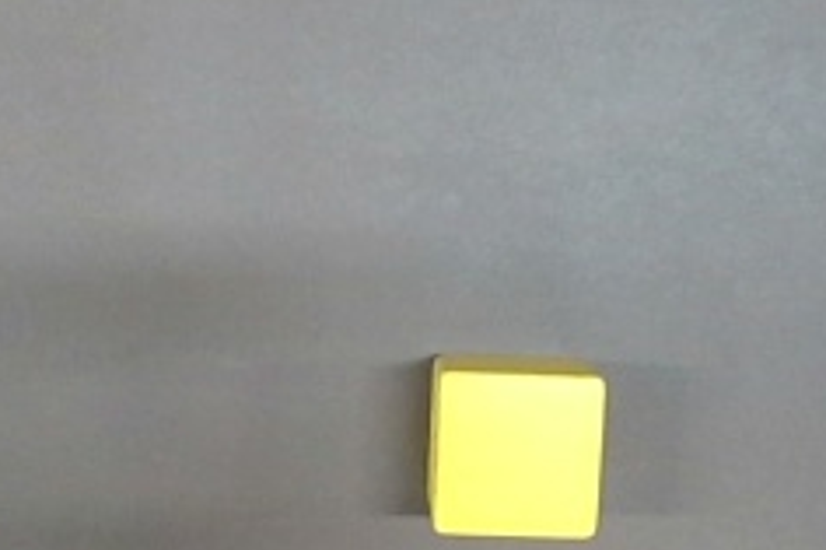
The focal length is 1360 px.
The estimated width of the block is 5.2 cm.
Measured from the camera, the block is 40.5 cm away.
